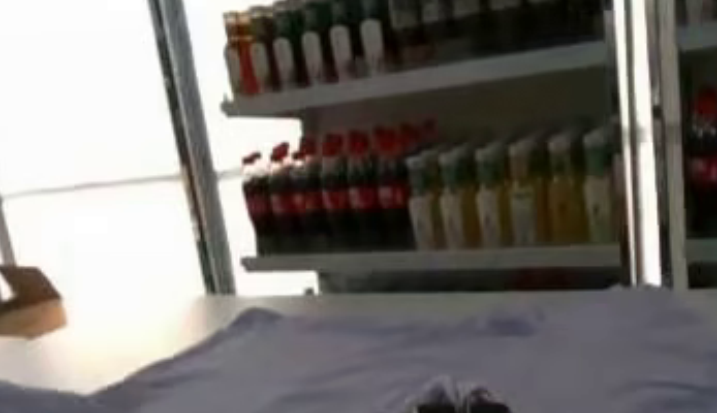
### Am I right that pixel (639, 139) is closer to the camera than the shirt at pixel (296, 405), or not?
no

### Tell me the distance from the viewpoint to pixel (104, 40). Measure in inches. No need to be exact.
about 105 in

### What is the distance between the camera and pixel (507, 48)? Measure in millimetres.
about 1300 mm

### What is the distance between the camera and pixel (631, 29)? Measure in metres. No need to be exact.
about 1.03 m

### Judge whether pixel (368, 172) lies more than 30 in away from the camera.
yes

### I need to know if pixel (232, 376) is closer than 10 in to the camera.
no

